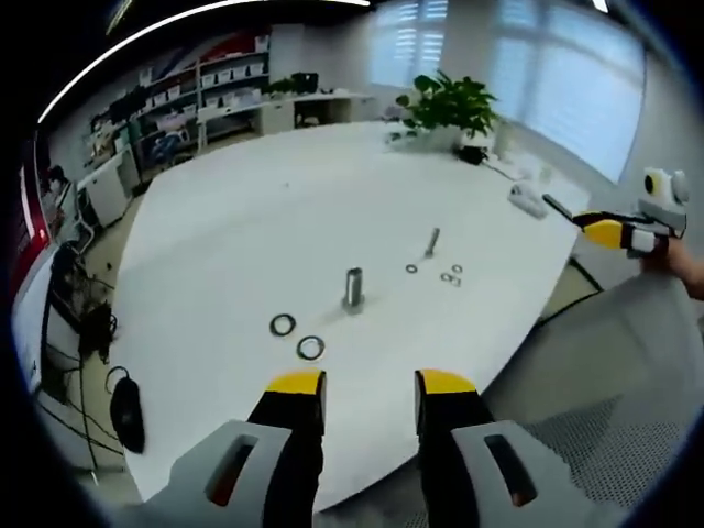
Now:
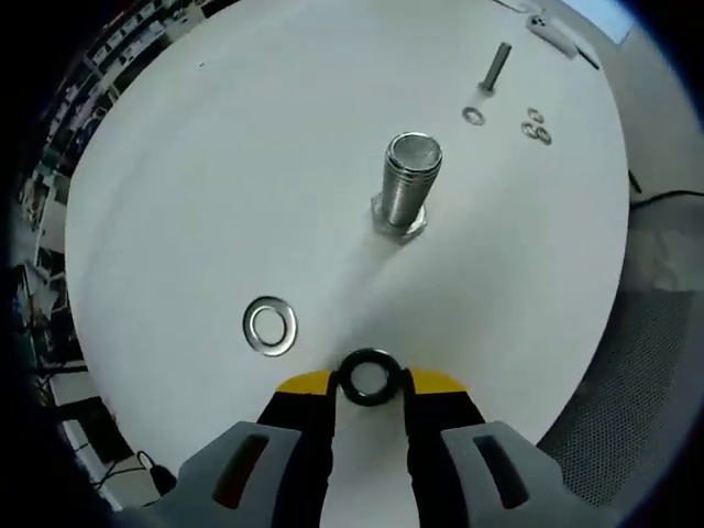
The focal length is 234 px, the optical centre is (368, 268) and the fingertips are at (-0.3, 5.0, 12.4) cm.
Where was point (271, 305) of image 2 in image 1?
[287, 318]
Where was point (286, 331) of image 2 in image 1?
[290, 330]
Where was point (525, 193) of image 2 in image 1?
[425, 308]
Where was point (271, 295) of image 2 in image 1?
[288, 314]
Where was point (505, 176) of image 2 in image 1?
[415, 299]
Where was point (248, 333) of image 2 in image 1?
[271, 325]
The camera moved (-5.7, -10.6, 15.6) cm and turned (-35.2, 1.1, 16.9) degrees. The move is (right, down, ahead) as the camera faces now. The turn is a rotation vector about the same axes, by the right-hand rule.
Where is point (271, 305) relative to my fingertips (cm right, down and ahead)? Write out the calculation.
In image 1: (287, 318)
Lens distortion: small
Without the rotation = (287, 318) rotated by (35.2, -1.1, -16.9) degrees = (276, 195)
Shift in y = 195 - 305 = -110 px
Pixels from centre = 195 - 268 = -73 px
Depth = (focal length · move down - pixels from centre · move ahead) / shift = (234 · (-10.6) - (-73) · 15.6) / (-110) = (-2480.4 - (-1138.8)) / (-110) = -1341.6 / (-110) = 12.2 cm
Right of the camera ≈ -5.4 cm
Down from the camera ≈ 2.1 cm
Offset = (right, down, depth) - fingertips = (-5.4, 2.1, 12.2) - (-0.3, 5.0, 12.4) = (-5.1, -2.9, -0.2) cm
If I closed now, would that point be between the fingertips? no
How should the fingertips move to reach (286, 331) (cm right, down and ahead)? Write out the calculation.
In image 1: (290, 330)
Lens distortion: too large to triangulate
Depth ≈ 13.0 cm
Right of the camera ≈ -4.9 cm
Down from the camera ≈ 3.8 cm
Offset = (right, down, depth) - fingertips = (-4.9, 3.8, 13.0) - (-0.3, 5.0, 12.4) = (-4.6, -1.2, 0.6) cm
If I closed now, would that point be between the fingertips? maybe
